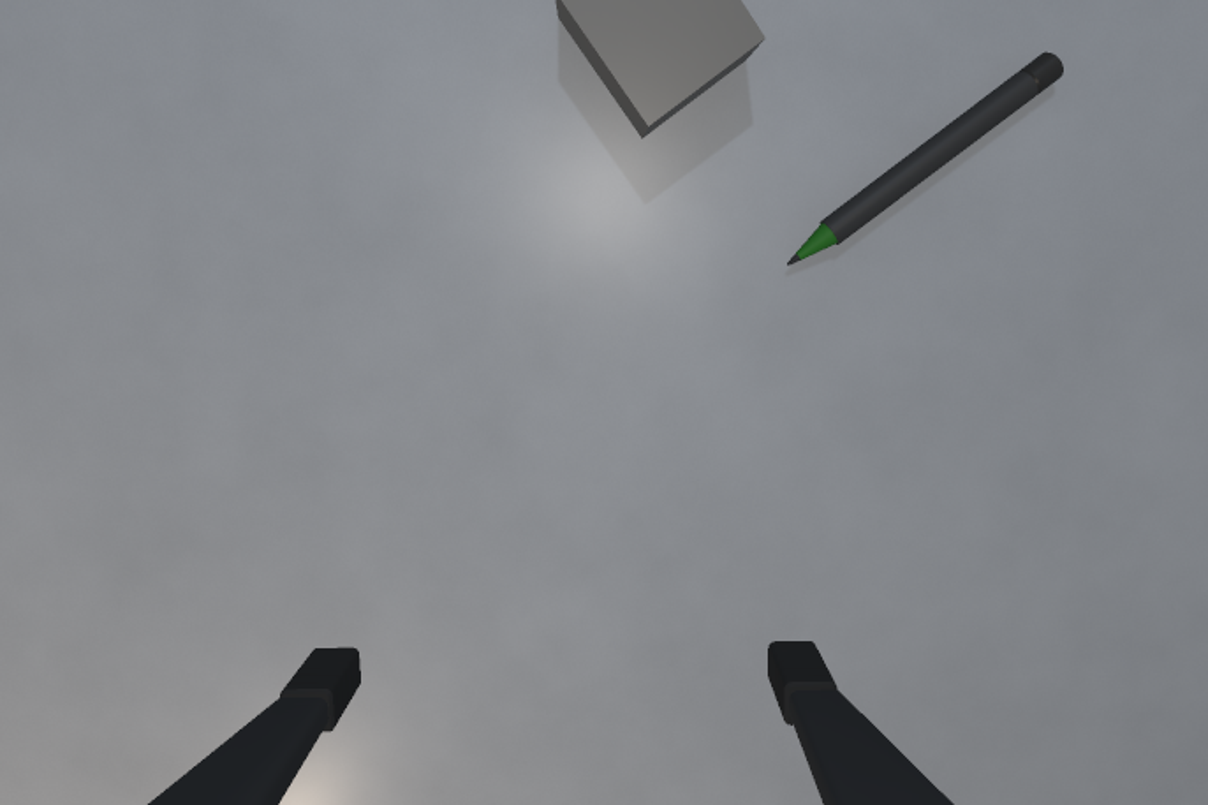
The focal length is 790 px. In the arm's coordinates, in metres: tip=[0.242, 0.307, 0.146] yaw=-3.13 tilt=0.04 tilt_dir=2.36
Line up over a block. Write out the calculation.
Block: pixel (657, 30)
Where the gripper would land: (577, 460)
Gap right in the picture: about 0.026 m
Gap up in the picture: about 0.132 m
Picture right, in the arm's axes = (cos(yaw), sin(yaw)) = (cos(-3.13), sin(-3.13)) = (-1.000, -0.012)
Picture up, in the arm's axes = (-sin(yaw), cos(yaw)) = (0.012, -1.000)
Move = gap right * picture right + gap up * picture up = 0.026 * (-1.000, -0.012) + 0.132 * (0.012, -1.000) = (-0.024, -0.132) m
New position = tip + move = (0.242, 0.307) + (-0.024, -0.132) = (0.218, 0.175) m
Distance to move = sqrt((-0.024)^2 + (-0.132)^2) = 0.134 m
Lined up before the move (within 0.02 m)? 0.134 >= 0.02, so no
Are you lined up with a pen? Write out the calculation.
Pen: pixel (934, 154)
Where the gripper would land: (577, 460)
Gap right in the picture: about 0.113 m
Gap up in the picture: about 0.100 m
Picture right, in the arm's axes = (cos(yaw), sin(yaw)) = (cos(-3.13), sin(-3.13)) = (-1.000, -0.012)
Picture up, in the arm's axes = (-sin(yaw), cos(yaw)) = (0.012, -1.000)
Move = gap right * picture right + gap up * picture up = 0.113 * (-1.000, -0.012) + 0.100 * (0.012, -1.000) = (-0.112, -0.101) m
New position = tip + move = (0.242, 0.307) + (-0.112, -0.101) = (0.130, 0.206) m
Distance to move = sqrt((-0.112)^2 + (-0.101)^2) = 0.151 m
Lined up (within 0.02 m)? 0.151 >= 0.02, so no
